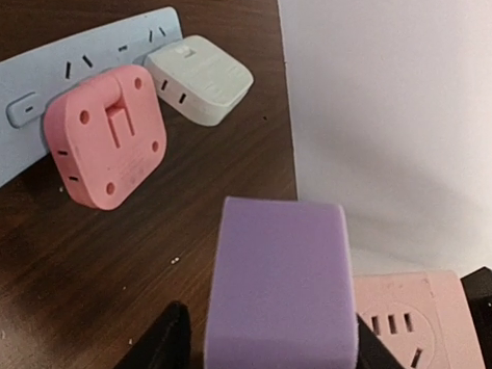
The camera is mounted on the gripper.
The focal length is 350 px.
Query: what sideways move puts the gripper in line with the pink plug near (x=105, y=133)? A rough figure will do. Spell it out.
Result: seven centimetres left
Query: Does the white plug near (x=202, y=81) lie left or right of the jaws?
Result: left
Query: How big a vertical shift, in the end effector's frame, aims the gripper at the pink plug near (x=105, y=133)? A rough figure will do. Spell it out.
Result: three centimetres up
Query: Distance from the jaw tips to the white plug near (x=202, y=81) along the approach axis? A rough figure will do. Spell it out.
Result: twelve centimetres
Query: From the fingertips, how far forward (along the gripper axis) is the pink plug near (x=105, y=133)? A rough figure will do. Spell it out.
Result: seven centimetres
